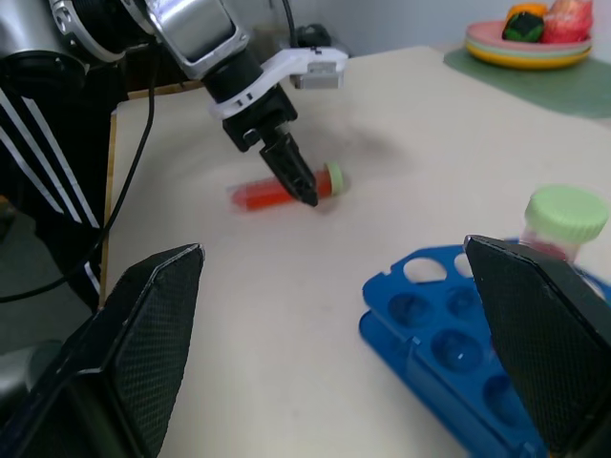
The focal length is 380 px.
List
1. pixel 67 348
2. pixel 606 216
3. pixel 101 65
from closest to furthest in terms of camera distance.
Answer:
pixel 67 348, pixel 606 216, pixel 101 65

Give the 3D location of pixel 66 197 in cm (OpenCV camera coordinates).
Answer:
(-49.5, -6.0, 78.2)

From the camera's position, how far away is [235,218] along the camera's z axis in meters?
0.38

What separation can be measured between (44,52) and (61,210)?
592 mm

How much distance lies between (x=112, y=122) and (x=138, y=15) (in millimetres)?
425

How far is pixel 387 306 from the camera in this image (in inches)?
9.32

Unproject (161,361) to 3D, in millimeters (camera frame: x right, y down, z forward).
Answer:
(-27, 26, 72)

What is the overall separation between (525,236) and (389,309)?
3.50 inches

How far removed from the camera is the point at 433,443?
211mm

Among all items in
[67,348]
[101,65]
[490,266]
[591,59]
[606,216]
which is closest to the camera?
[67,348]

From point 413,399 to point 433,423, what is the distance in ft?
0.06

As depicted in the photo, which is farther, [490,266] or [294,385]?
[294,385]

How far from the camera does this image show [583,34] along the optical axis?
0.61 metres

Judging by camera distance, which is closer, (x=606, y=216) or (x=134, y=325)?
(x=134, y=325)

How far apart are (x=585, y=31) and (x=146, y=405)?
31.94 inches

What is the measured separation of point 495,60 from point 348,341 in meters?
0.58

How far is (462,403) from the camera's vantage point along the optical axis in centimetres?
19.5

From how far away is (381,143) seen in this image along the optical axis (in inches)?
18.02

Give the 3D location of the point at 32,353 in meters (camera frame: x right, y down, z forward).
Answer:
(-0.292, 0.139, 0.401)

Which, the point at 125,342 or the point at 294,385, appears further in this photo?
the point at 294,385

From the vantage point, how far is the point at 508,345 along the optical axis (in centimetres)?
8.1

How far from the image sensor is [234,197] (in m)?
0.38

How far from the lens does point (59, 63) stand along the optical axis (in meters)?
0.31
